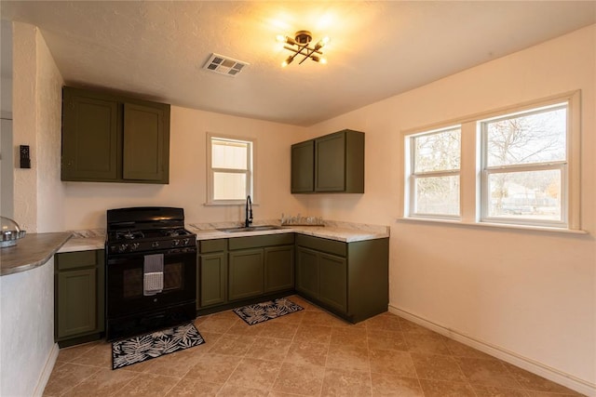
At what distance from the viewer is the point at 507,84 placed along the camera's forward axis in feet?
7.63

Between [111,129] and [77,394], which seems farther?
[111,129]

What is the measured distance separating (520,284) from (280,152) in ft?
11.0

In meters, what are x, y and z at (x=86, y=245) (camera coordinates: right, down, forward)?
(-1.91, 0.43, 2.55)

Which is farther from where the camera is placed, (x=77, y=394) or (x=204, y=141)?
(x=204, y=141)

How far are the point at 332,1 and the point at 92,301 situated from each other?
3.10 m

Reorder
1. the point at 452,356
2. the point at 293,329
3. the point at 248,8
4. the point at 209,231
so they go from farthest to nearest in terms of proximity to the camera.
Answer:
the point at 209,231 → the point at 293,329 → the point at 452,356 → the point at 248,8

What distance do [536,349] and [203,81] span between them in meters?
3.70

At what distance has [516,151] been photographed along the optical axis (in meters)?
2.37

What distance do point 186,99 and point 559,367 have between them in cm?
425

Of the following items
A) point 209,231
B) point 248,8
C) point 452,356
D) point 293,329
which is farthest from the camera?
point 209,231

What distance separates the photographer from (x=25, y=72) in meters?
1.98

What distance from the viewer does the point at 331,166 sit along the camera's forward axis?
3.71m

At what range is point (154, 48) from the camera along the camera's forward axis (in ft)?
7.32

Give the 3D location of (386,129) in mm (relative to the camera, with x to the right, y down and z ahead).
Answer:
(1051, -823, 3369)

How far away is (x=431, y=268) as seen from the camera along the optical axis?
9.50ft

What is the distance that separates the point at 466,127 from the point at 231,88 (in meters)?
2.38

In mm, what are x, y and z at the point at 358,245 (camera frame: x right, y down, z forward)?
(653, 516, 3068)

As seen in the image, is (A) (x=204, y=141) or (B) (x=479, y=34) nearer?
(B) (x=479, y=34)

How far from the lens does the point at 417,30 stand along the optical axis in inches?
78.1

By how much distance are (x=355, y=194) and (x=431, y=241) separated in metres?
1.17

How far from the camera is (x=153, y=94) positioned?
3.18 meters

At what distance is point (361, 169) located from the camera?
3.61 m
